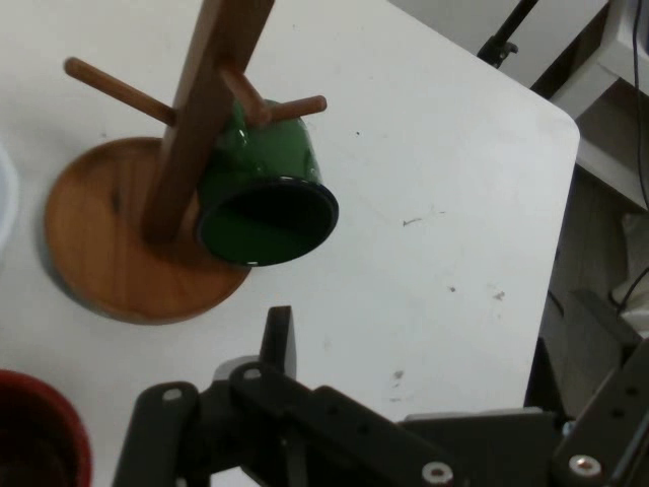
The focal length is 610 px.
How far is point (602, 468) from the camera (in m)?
0.092
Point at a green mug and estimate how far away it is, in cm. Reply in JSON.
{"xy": [269, 210], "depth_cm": 43.0}
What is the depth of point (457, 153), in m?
0.625
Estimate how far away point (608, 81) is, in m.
1.087
